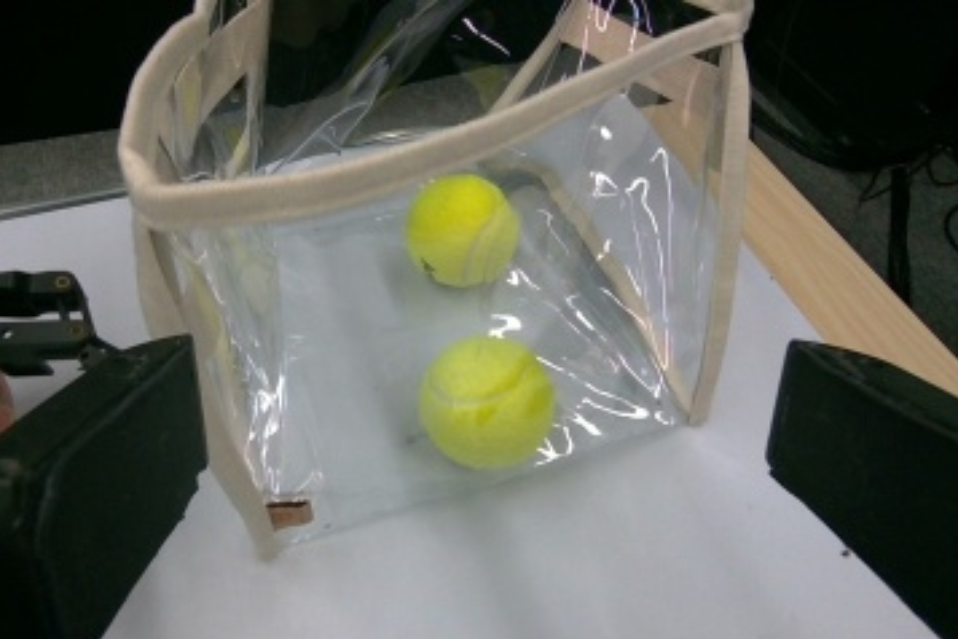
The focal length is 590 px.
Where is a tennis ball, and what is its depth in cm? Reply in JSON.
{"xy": [487, 396], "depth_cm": 26.8}
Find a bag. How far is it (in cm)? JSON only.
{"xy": [597, 127], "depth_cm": 45.8}
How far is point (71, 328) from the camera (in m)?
0.23
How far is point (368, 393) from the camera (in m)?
0.33
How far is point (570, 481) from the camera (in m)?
0.31
